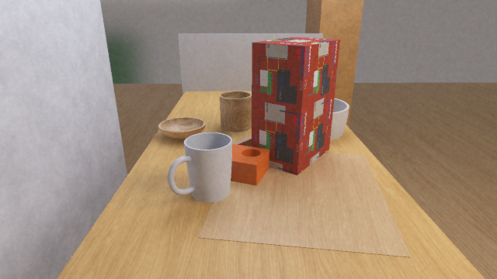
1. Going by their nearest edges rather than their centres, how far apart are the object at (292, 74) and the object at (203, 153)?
around 0.10 metres
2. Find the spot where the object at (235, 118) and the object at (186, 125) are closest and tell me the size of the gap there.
around 0.05 metres
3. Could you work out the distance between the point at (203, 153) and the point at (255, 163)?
around 0.12 metres
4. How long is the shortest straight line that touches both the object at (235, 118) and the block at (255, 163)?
around 0.18 metres
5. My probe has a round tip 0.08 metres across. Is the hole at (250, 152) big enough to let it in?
nope
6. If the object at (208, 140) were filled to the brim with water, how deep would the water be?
around 0.09 metres
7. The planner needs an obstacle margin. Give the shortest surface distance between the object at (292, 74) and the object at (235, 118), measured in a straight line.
around 0.12 metres
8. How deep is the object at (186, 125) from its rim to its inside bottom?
around 0.03 metres
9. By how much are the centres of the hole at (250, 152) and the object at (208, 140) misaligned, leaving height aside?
around 0.10 metres
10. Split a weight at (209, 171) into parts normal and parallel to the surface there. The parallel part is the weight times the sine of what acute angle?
around 87°
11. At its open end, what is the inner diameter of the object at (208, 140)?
around 0.07 metres
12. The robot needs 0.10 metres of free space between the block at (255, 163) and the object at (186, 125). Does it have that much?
yep
